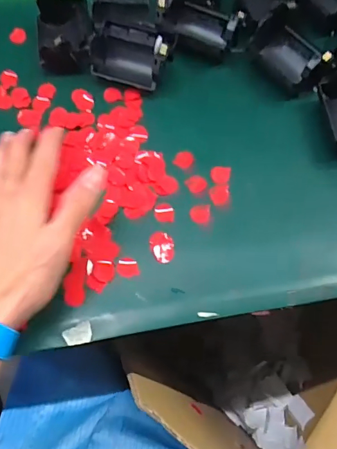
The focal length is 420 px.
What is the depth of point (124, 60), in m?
0.372
